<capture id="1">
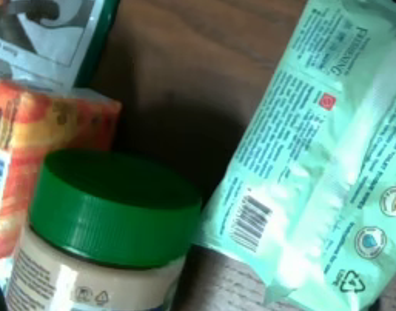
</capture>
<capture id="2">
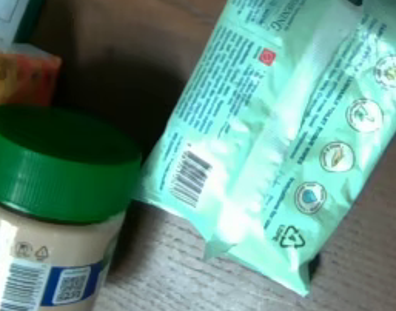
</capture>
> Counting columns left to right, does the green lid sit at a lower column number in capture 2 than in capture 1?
yes
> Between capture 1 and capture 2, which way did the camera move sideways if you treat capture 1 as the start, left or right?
right
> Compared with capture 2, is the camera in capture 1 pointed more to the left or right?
left
